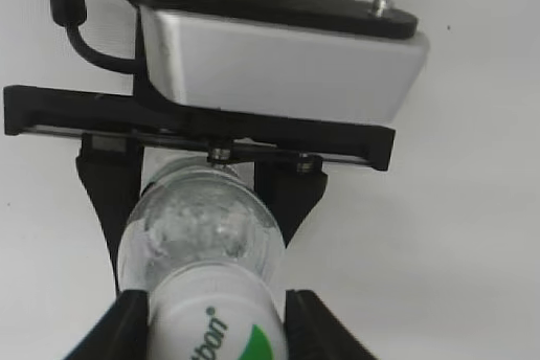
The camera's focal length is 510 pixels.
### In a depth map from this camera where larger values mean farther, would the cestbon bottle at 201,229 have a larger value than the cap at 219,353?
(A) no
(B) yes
B

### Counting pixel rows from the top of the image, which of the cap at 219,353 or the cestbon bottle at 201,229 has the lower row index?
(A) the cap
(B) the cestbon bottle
B

